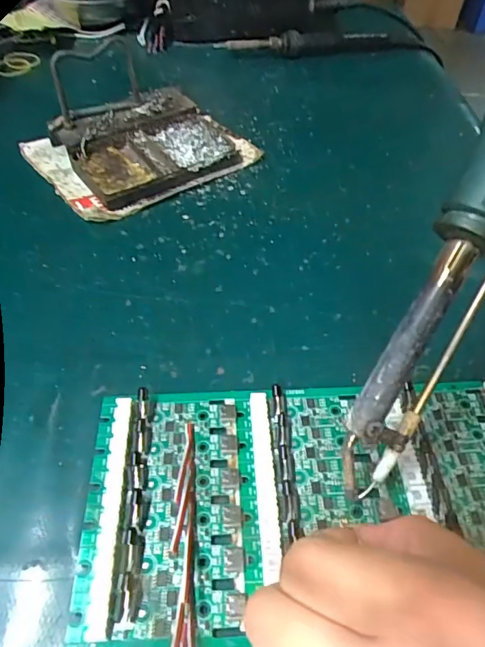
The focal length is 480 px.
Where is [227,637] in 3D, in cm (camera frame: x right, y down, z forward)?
(-0.5, 11.1, 17.1)

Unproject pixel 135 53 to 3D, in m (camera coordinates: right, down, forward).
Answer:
(-0.109, -0.276, 0.494)

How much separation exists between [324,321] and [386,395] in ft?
0.317

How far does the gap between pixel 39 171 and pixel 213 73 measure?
212 mm

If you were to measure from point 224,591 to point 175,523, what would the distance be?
0.031 metres

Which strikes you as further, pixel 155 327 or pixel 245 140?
pixel 245 140

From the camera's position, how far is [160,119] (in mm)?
381

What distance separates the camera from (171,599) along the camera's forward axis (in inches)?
7.00

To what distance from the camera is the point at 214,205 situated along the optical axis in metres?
0.340

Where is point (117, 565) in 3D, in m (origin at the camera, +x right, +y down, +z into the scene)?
(-0.047, 0.092, 0.184)

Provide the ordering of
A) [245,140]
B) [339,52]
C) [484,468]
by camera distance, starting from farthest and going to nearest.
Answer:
[339,52], [245,140], [484,468]

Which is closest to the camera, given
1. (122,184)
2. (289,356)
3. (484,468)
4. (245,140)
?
(484,468)

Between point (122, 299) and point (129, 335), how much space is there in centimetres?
2.7

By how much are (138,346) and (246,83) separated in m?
0.314

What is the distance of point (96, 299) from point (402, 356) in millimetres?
176

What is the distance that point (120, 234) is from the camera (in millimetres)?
319

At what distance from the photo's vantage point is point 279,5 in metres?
0.497

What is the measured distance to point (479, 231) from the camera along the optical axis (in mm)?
171

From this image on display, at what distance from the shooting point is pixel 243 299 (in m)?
0.283

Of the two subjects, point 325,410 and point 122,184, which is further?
point 122,184

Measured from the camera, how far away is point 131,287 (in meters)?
0.288

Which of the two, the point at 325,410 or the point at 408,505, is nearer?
the point at 408,505

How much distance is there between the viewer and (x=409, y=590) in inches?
4.75
